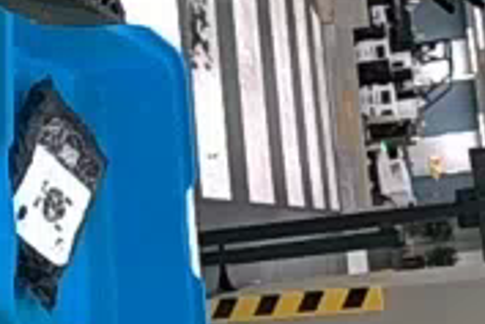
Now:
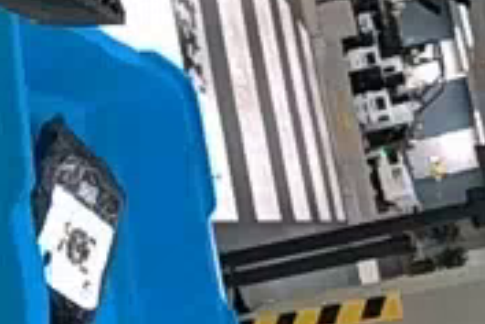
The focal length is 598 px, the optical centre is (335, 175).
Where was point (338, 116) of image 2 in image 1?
[342, 106]
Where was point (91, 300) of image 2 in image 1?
[62, 257]
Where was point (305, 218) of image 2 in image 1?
[299, 204]
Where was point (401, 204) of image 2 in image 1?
[396, 199]
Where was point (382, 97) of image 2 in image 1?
[388, 91]
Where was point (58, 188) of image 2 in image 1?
[40, 147]
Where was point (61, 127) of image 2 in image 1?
[50, 89]
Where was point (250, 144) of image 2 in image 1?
[251, 125]
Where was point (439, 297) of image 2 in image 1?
[421, 294]
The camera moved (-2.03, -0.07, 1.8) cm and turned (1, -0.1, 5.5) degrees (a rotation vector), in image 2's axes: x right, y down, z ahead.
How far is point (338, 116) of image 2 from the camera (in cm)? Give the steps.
Match in image 1: (342, 106)
Lens distortion: small
Without the rotation = (342, 106) rotated by (-1, 0.1, -5.5) degrees = (337, 116)
Disparity in x = 337 − 338 = -1 px, too small to triangulate
Depth ≈ 755.9 cm
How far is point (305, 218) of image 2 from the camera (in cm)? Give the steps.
Match in image 1: (299, 204)
Lens distortion: small
Without the rotation = (299, 204) rotated by (-1, 0.1, -5.5) degrees = (303, 218)
Disparity in x = 303 − 305 = -2 px, too small to triangulate
Depth ≈ 465.0 cm
